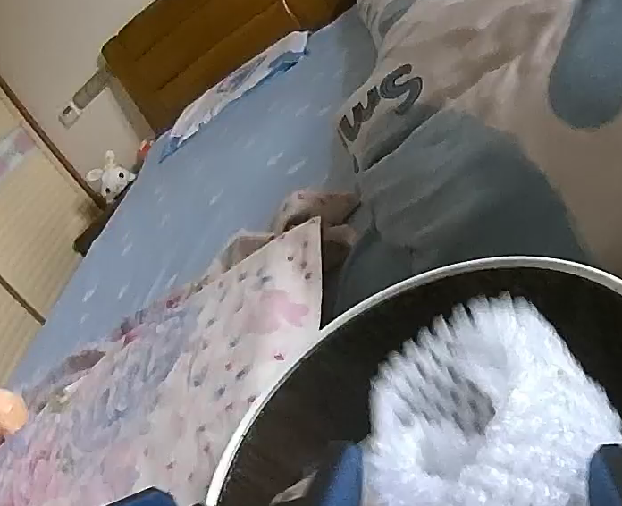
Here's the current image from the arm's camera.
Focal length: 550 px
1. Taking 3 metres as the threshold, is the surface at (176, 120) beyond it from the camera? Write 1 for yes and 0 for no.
0
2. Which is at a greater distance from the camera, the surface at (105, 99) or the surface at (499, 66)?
the surface at (105, 99)
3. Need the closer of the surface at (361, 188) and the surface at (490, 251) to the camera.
the surface at (490, 251)
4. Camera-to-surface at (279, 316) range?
roughly 0.38 metres
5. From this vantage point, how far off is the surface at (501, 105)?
roughly 0.32 metres
